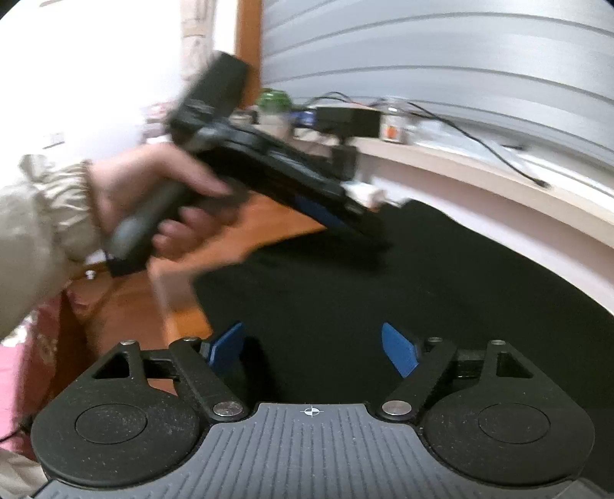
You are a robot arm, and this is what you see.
depth of the surface at column 149, row 41
=> Somewhere near 1105 mm.
depth of the surface at column 413, row 108
=> Somewhere near 475 mm.
depth of the surface at column 429, row 89
=> Somewhere near 436 mm.
depth of the surface at column 326, row 86
=> Somewhere near 678 mm.
depth of the surface at column 362, row 192
=> Somewhere near 474 mm.
depth of the surface at column 124, row 333
=> Somewhere near 1236 mm.
Could you estimate how far the surface at column 91, row 131 is from the camera?
=> About 1169 mm from the camera.
How much distance lies between the surface at column 429, row 89 and the surface at column 362, row 192, point to point?
=> It comes to 244 mm.
